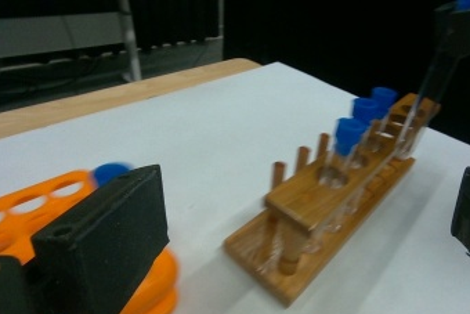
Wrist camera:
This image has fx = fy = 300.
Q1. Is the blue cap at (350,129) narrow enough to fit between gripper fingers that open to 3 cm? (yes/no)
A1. Yes.

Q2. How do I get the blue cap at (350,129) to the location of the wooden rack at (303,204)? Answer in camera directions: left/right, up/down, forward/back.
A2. Left by 2.7 cm; down by 4.3 cm; back by 0.2 cm.

